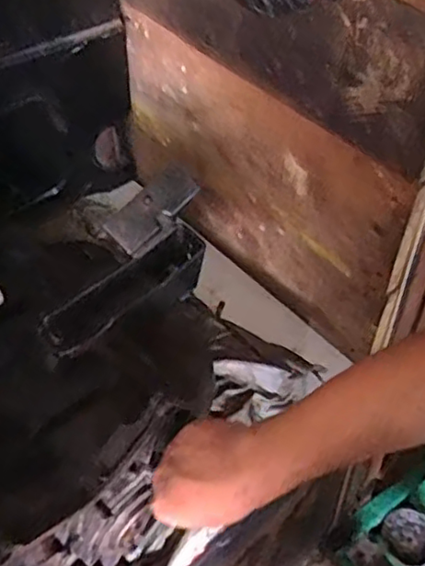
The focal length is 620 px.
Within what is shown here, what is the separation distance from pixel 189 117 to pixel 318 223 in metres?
0.26

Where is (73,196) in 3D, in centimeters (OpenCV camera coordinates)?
(-22.3, -14.2, 101.1)

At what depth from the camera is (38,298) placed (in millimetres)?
705

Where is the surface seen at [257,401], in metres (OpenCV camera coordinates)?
(0.059, 0.148, 0.820)

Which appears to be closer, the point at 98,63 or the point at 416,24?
the point at 416,24

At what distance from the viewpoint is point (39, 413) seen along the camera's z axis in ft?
2.08

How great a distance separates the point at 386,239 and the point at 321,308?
0.21 meters

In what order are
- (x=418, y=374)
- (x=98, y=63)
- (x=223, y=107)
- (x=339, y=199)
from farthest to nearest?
(x=98, y=63), (x=223, y=107), (x=339, y=199), (x=418, y=374)

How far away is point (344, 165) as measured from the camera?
2.272ft

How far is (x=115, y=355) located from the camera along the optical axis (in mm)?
665

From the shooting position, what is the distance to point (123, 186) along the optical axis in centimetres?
107.9

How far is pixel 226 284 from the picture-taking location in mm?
1001

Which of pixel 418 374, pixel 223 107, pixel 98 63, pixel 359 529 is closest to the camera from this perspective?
pixel 418 374

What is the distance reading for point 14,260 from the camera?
749mm

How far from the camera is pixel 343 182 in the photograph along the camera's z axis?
0.71 m

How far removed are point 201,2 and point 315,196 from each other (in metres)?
0.28

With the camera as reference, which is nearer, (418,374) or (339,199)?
(418,374)

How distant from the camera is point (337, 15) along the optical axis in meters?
0.58

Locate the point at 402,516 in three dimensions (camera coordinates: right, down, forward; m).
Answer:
(0.369, 0.446, 1.236)

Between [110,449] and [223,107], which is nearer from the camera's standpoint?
[110,449]

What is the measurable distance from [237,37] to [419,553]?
1.00m

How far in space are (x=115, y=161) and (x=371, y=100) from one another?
55.8 cm

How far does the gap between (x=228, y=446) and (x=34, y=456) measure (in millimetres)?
201
